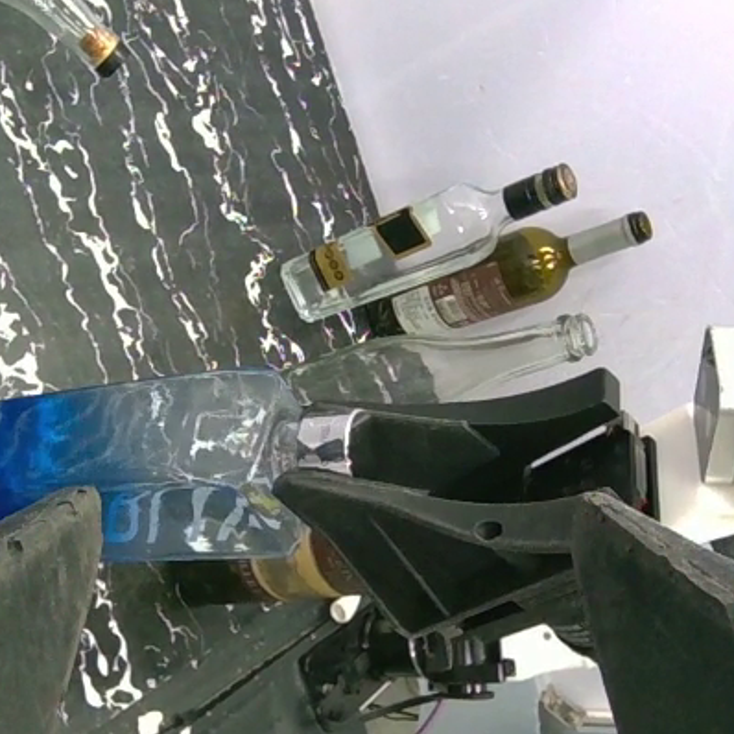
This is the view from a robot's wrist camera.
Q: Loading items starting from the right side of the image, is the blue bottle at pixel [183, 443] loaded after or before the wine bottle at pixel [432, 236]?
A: after
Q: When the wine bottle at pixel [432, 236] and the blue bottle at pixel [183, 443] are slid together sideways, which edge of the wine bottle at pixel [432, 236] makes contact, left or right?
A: left
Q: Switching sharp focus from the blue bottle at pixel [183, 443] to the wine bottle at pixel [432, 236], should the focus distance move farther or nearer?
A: farther
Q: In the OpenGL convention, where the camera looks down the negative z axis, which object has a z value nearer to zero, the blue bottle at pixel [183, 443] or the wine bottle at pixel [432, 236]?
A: the blue bottle
